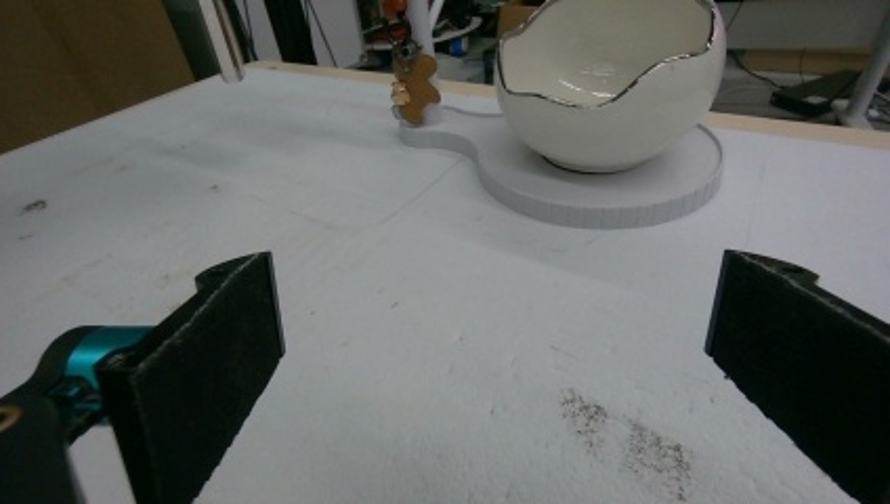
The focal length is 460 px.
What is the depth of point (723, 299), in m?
0.088
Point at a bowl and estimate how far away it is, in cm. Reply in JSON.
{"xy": [609, 68], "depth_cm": 32.9}
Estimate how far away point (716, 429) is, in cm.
17.2
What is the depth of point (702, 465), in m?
0.162
